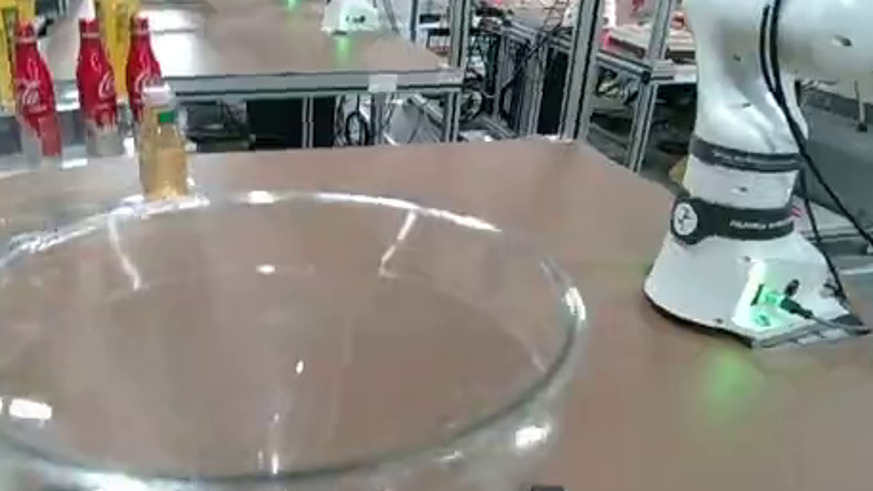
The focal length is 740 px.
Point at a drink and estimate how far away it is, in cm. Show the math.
Location: (35, 86)
Edge pixels: (25, 26), (44, 160)
Apparent size = √((44 − 25)² + (160 − 26)²) = 135 px
True size ≈ 18.7 cm
Distance = focal length × true size ÷ apparent size = 740 × 18.7 ÷ 135 = 102.5 cm
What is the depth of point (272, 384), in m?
0.19
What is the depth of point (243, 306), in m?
0.19
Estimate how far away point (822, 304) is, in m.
0.81
